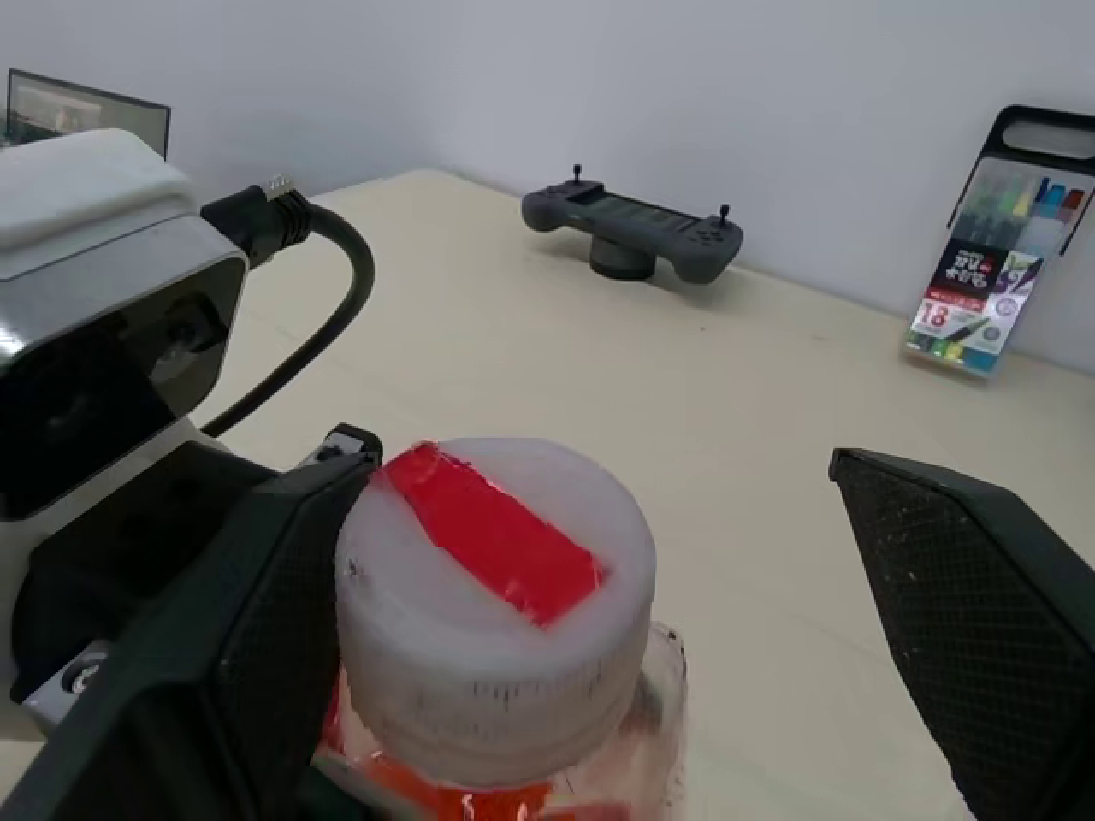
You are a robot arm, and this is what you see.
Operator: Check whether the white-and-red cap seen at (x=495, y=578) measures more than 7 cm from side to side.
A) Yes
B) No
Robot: B)
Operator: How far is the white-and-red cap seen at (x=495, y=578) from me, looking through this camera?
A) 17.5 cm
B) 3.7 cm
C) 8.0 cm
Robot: C)
